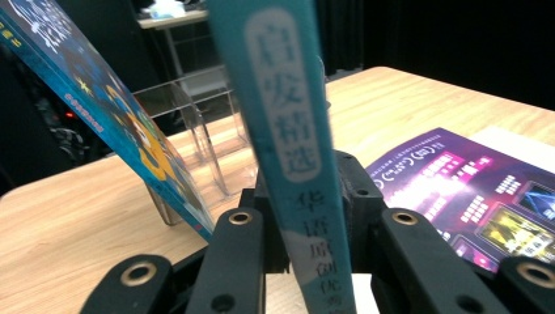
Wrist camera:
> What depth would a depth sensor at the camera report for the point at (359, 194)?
0.08 metres
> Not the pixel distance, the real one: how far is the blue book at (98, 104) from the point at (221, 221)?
0.18 metres
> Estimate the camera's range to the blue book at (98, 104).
0.20 metres
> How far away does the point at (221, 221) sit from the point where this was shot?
0.07 metres
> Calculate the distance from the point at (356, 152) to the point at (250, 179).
0.16 metres
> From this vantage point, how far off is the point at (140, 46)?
1.42 metres
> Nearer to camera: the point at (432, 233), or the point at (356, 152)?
the point at (432, 233)
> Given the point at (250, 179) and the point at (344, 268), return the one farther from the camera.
the point at (250, 179)
